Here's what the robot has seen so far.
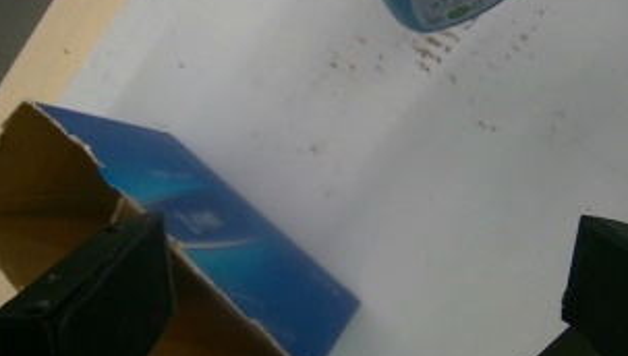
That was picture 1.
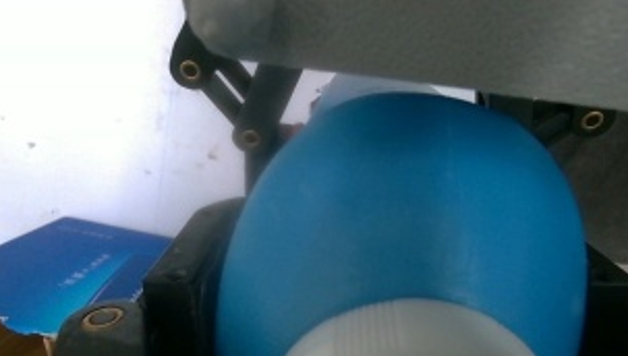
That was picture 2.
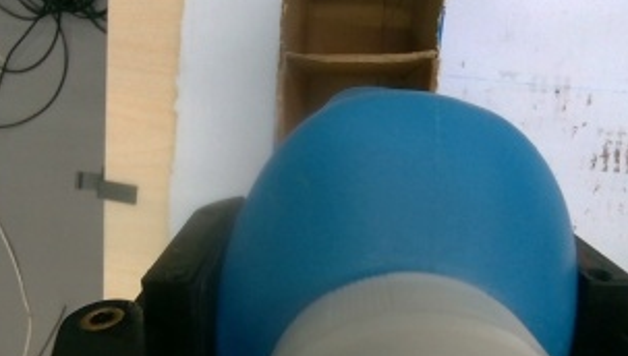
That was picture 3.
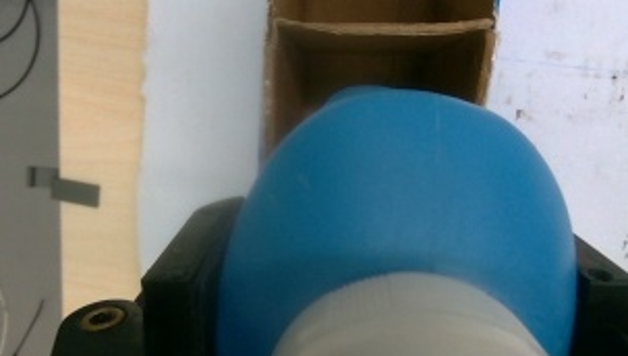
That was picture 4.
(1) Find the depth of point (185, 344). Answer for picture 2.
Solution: roughly 7.5 cm
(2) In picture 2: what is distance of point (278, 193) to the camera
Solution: roughly 7.4 cm
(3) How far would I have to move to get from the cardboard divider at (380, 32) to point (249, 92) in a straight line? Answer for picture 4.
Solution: roughly 19.2 cm
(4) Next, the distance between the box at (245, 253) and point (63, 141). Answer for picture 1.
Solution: roughly 16.4 cm
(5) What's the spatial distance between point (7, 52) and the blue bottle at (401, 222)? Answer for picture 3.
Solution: roughly 142.5 cm
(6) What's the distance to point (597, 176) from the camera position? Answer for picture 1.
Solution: roughly 35.2 cm
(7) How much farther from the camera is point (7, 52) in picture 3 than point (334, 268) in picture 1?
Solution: 78.9 cm
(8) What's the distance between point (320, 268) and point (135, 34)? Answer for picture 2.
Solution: roughly 34.8 cm
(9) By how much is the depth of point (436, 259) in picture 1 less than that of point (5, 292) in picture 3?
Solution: 87.3 cm
